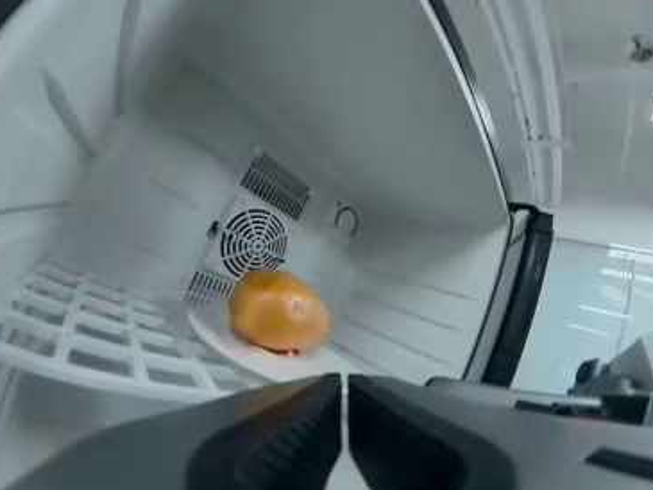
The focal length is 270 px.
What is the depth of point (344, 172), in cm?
34.5
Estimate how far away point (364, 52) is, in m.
0.166
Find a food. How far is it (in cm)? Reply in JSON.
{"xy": [274, 308], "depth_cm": 18.7}
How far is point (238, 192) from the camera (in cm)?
27.7
